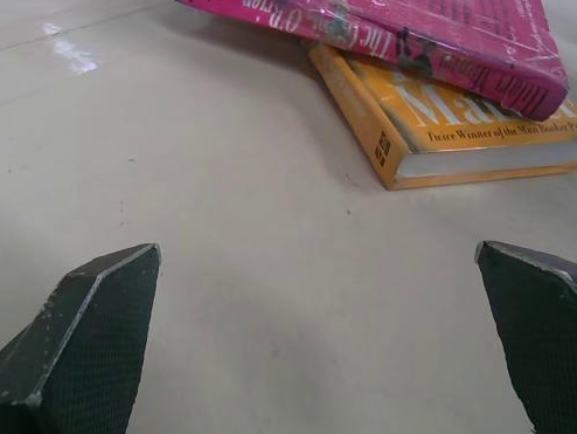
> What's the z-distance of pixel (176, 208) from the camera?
Around 190 millimetres.
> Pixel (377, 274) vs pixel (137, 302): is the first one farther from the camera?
Yes.
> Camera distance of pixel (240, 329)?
Around 159 millimetres.
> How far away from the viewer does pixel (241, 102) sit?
Around 254 millimetres.
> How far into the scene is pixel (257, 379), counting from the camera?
Around 149 millimetres.
